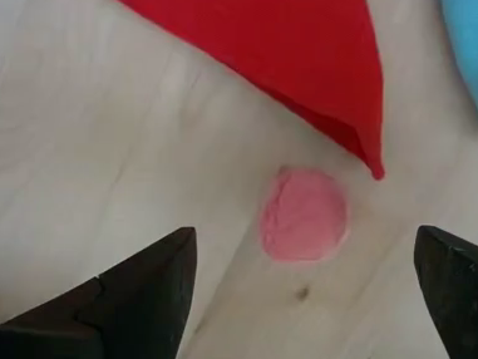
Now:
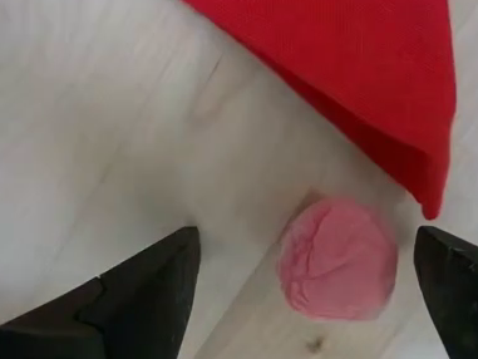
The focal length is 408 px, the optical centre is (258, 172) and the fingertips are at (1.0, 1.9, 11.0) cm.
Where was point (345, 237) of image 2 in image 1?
[306, 197]
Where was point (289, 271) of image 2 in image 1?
[264, 227]
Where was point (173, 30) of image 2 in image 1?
[162, 54]
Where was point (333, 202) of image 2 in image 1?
[292, 171]
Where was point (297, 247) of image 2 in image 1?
[268, 208]
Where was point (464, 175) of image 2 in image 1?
[404, 143]
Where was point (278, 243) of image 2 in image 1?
[259, 210]
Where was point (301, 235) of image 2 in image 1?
[270, 198]
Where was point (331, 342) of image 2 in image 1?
[315, 291]
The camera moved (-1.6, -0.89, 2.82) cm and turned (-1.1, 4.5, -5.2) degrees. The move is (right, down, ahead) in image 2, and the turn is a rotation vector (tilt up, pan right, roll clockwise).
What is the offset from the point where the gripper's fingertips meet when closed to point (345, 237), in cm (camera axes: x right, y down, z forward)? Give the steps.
Same point in image 1: (306, 197)
Lens distortion: small
Corrected for the turn = (306, 197) rotated by (1.1, -4.5, 5.2) degrees = (272, 192)
Parallax in x = 272 - 345 = -73 px
Pixels from centre = 272 - 258 = 14 px
Depth = (focal length · move right - pixels from centre · move ahead) / parallax = (408 · (-1.6) - 14 · 2.82) / (-73) = (-652.8 - 39.48) / (-73) = -692.28 / (-73) = 9.5 cm
Right of the camera = (x - centre x) · depth / focal length = (345 - 258) · 9.5 / 408 = 2.0 cm
Down from the camera = (y - centre y) · depth / focal length = (237 - 172) · 9.5 / 408 = 1.5 cm
Offset = (right, down, depth) - fingertips = (2.0, 1.5, 9.5) - (1.0, 1.9, 11.0) = (1.0, -0.4, -1.5) cm
Between the fingers? yes
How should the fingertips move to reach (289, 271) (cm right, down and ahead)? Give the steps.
Same point in image 1: (264, 227)
Lens distortion: small
Corrected for the turn = (264, 227) rotated by (1.1, -4.5, 5.2) degrees = (227, 218)
Parallax in x = 227 - 289 = -62 px
Pixels from centre = 227 - 258 = -31 px
Depth = (focal length · move right - pixels from centre · move ahead) / parallax = (408 · (-1.6) - (-31) · 2.82) / (-62) = (-652.8 - (-87.42)) / (-62) = -565.38 / (-62) = 9.1 cm
Right of the camera = (x - centre x) · depth / focal length = (289 - 258) · 9.1 / 408 = 0.7 cm
Down from the camera = (y - centre y) · depth / focal length = (271 - 172) · 9.1 / 408 = 2.2 cm
Offset = (right, down, depth) - fingertips = (0.7, 2.2, 9.1) - (1.0, 1.9, 11.0) = (-0.3, 0.3, -1.9) cm
Between the fingers? yes
